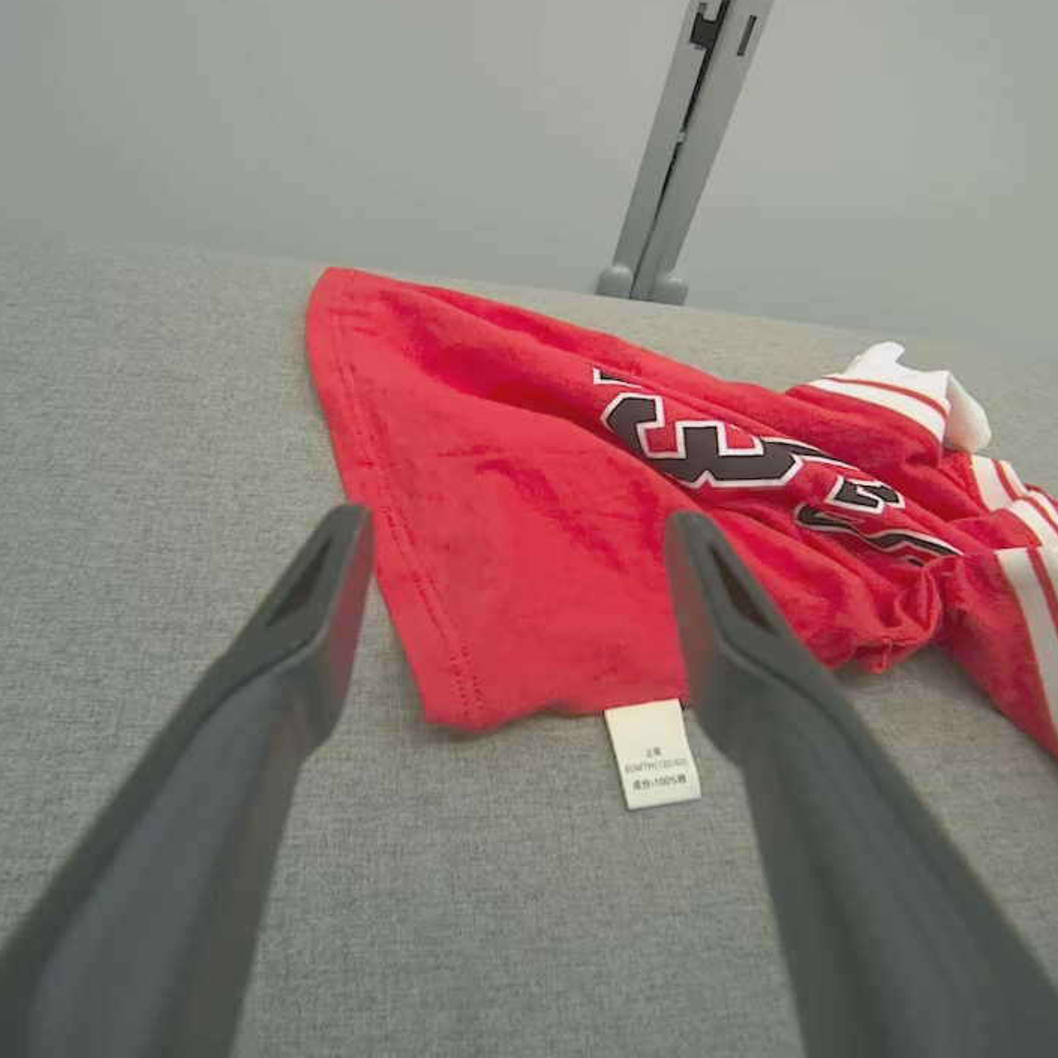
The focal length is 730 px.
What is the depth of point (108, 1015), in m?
0.051
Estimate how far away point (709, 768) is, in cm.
23.4
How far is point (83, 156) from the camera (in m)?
0.695
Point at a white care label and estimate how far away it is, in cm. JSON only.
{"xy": [655, 750], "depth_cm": 23.1}
